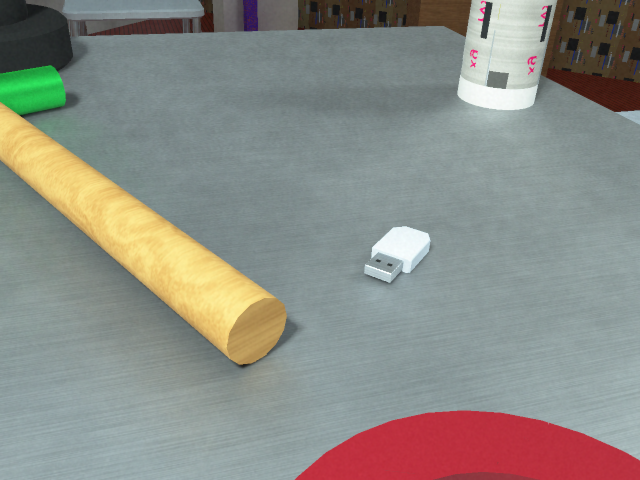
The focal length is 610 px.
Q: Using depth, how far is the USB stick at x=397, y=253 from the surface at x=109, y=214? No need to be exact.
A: 5 inches
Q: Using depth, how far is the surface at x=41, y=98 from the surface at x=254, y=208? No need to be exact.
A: 7 inches
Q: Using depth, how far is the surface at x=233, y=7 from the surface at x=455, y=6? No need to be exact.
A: 51 inches
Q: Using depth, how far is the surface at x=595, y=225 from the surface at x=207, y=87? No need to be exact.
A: 11 inches
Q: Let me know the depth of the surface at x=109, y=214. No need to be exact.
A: 10 inches
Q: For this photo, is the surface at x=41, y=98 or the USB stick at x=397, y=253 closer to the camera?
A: the USB stick at x=397, y=253
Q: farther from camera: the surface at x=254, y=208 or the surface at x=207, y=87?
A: the surface at x=207, y=87
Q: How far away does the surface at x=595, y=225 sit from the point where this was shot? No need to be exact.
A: 12 inches
